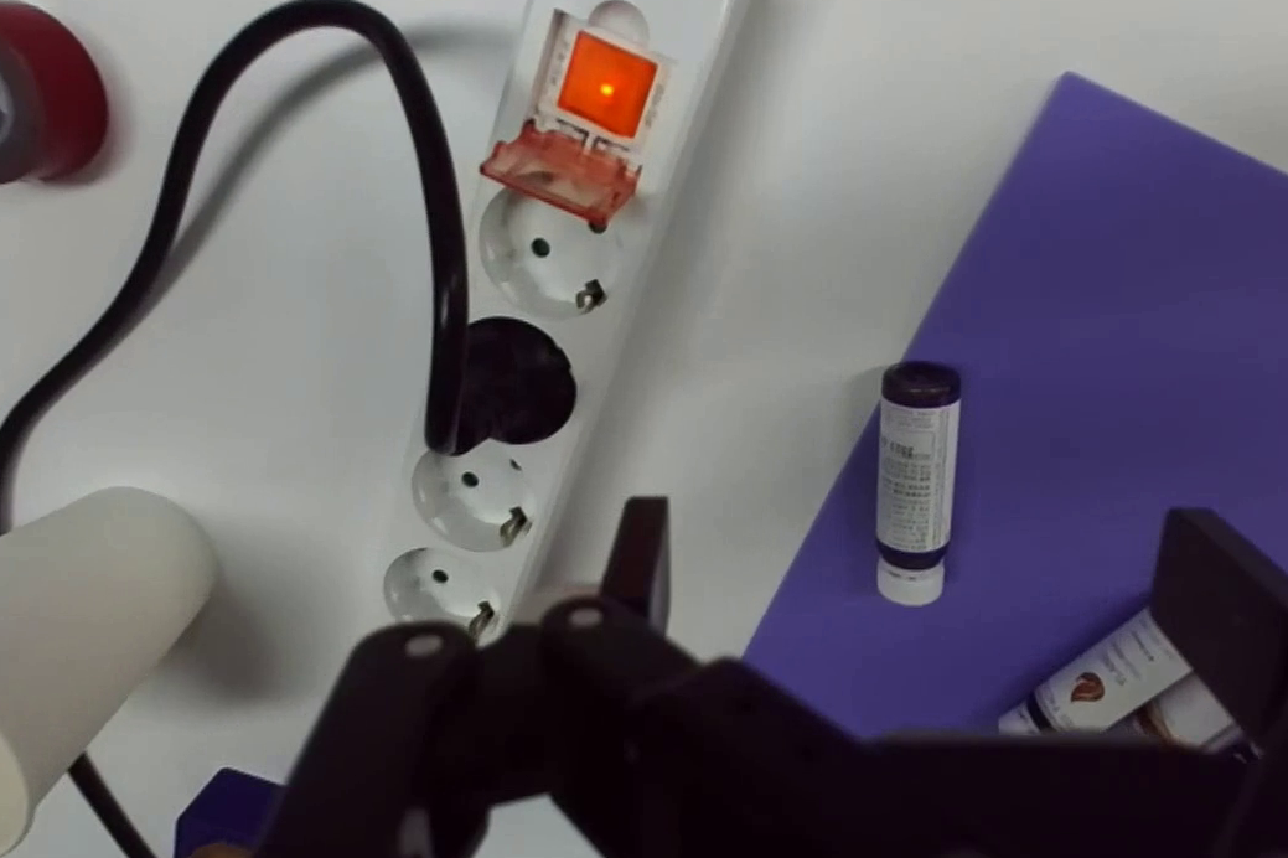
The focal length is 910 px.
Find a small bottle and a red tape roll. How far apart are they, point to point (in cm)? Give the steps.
Small bottle: pixel (921, 386), depth ≈ 27.2 cm
Red tape roll: pixel (29, 101), depth ≈ 26.4 cm
Gap in the image plane ≈ 27.3 cm
Depth gap = 27.2 - 26.4 = 0.8 cm
Straight-line distance = √(gap in the image plane² + depth gap²) = √(27.3² + 0.8²) = 27.3 cm
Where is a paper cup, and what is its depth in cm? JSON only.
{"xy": [78, 597], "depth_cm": 29.4}
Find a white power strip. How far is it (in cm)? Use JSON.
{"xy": [558, 280], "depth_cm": 26.8}
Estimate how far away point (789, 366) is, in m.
0.296
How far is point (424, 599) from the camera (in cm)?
32.2
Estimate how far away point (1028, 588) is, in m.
0.320
